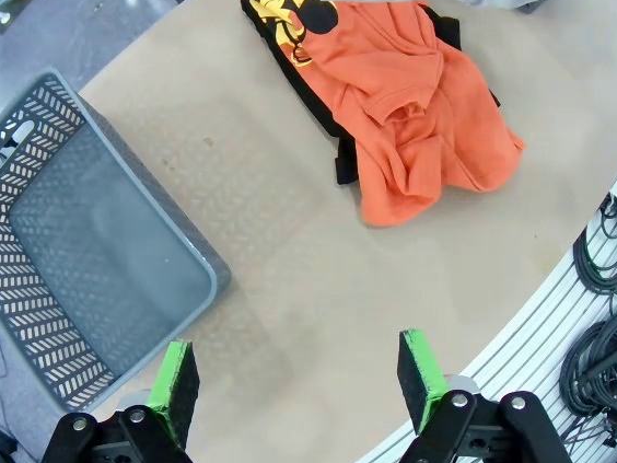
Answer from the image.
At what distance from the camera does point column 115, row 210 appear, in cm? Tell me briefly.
Depth: 43.8 cm.
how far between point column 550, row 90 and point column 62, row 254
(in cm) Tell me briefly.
69.1 cm
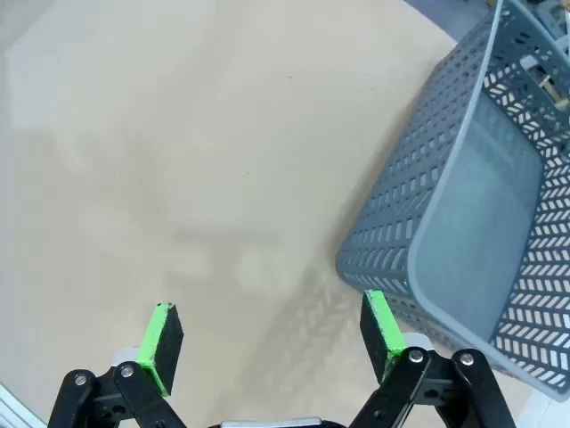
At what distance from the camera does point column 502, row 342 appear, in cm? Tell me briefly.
Depth: 26.6 cm.
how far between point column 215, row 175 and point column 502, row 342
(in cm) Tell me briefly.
32.3 cm
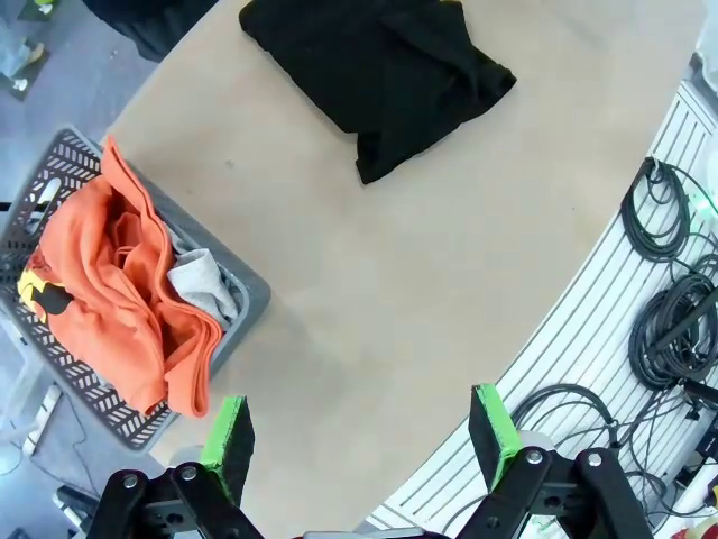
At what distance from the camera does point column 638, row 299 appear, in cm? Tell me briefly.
Depth: 59.0 cm.
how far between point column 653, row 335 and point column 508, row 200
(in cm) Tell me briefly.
41.6 cm
